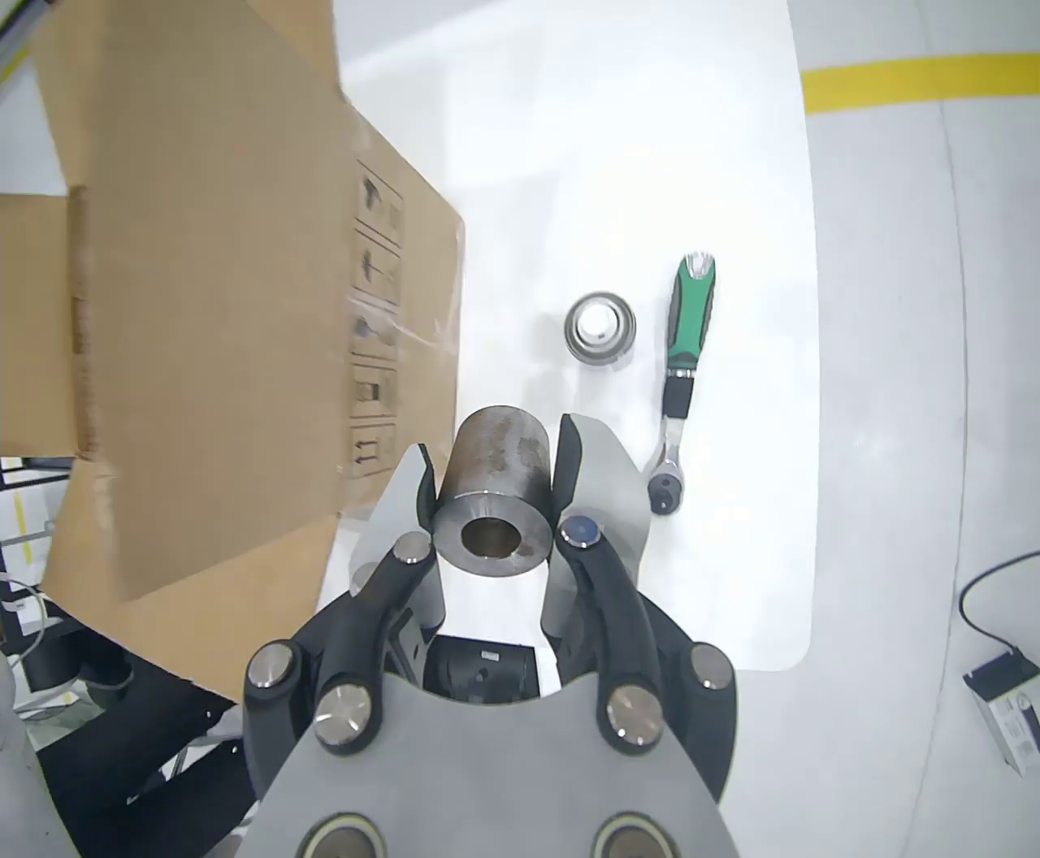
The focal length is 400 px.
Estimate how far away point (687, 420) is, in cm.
31.9
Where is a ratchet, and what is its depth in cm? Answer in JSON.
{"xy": [682, 383], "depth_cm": 30.1}
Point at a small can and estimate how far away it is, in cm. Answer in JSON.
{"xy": [599, 327], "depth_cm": 23.3}
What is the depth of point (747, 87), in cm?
27.8
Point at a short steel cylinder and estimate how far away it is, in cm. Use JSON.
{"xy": [496, 496], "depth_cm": 10.4}
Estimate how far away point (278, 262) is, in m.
0.173
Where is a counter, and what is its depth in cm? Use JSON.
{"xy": [569, 162], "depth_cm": 32.4}
